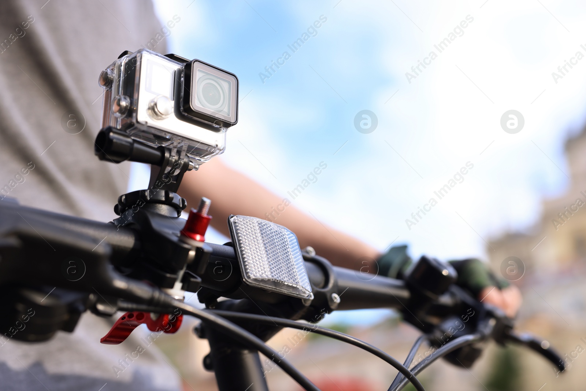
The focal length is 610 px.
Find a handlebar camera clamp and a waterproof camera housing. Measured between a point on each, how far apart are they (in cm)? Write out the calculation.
Handlebar camera clamp: at (159, 214), depth ≈ 31.3 cm
Waterproof camera housing: at (170, 102), depth ≈ 31.2 cm
Gap across the image ≈ 5.7 cm
Depth gap = 31.3 - 31.2 = 0.1 cm
Straight-line distance = √(gap across the image² + depth gap²) = √(5.7² + 0.1²) = 5.7 cm
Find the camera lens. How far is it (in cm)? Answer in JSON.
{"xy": [210, 95], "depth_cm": 32.6}
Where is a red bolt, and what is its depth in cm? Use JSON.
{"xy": [198, 221], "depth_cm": 29.2}
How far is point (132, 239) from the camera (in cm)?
30.4
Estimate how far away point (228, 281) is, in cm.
33.7
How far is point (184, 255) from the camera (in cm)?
28.8
